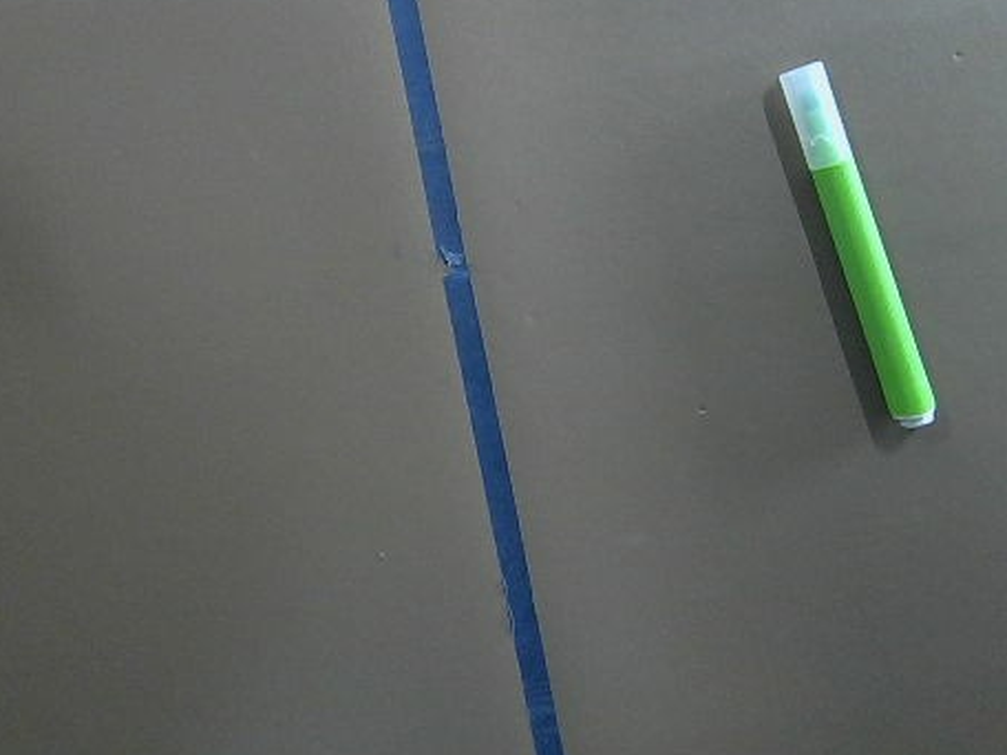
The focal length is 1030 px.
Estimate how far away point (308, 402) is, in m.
0.364
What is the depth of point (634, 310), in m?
0.365
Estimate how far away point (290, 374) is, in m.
0.364
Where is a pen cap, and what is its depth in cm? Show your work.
Position in the image: (811, 100)
Opposite edges: (800, 67), (831, 163)
Apparent size = √((831 - 800)² + (163 - 67)²) = 101 px
Real size ≈ 3.6 cm
Depth = focal length × real size / apparent size = 1030 × 3.6 / 101 = 36.7 cm
